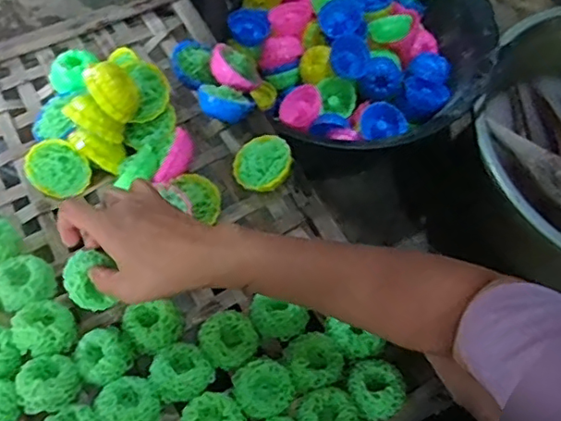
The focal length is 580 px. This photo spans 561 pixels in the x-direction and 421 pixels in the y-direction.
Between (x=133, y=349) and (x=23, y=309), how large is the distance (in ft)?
0.34

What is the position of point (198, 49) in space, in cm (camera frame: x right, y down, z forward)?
(-9.3, -17.9, 66.8)

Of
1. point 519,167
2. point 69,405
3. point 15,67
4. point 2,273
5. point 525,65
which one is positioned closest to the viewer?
point 69,405

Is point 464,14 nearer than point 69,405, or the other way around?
point 69,405

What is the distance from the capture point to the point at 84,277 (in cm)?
48.7

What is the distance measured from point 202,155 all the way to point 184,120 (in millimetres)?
48

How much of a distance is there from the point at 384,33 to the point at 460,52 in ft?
0.39

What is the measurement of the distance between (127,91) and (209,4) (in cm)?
31.9

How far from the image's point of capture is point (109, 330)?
1.666 feet

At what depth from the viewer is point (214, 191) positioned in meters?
0.58

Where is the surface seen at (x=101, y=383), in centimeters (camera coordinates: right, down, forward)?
(-15.3, 14.8, 48.4)

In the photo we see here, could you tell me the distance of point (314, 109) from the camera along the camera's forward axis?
81.3cm

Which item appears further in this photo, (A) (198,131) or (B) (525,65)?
(B) (525,65)

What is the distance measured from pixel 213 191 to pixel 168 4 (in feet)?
0.98

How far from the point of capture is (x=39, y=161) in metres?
0.57

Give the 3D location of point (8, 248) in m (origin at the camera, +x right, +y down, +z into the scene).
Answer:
(-0.255, 0.036, 0.539)

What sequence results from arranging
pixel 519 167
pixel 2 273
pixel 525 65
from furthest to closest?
pixel 525 65
pixel 519 167
pixel 2 273

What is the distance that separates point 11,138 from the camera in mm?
626

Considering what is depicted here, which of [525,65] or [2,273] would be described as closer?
[2,273]

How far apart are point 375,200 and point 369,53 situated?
207 millimetres

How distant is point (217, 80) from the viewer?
2.125 feet

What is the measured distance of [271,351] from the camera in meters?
0.53

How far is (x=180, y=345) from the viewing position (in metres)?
0.50
